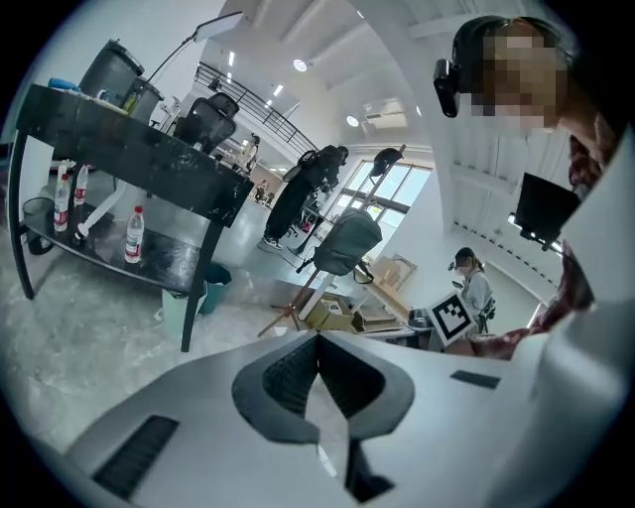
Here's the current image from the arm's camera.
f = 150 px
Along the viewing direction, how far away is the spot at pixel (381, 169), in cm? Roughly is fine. Approx. 92 centimetres
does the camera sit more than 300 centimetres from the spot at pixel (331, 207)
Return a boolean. True
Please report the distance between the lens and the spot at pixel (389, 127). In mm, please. Approx. 4240 millimetres
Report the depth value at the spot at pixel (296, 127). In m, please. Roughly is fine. Approx. 5.19 metres
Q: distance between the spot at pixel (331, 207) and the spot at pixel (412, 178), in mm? Approx. 3422 millimetres
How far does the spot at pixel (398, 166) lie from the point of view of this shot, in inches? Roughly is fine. Approx. 192 inches
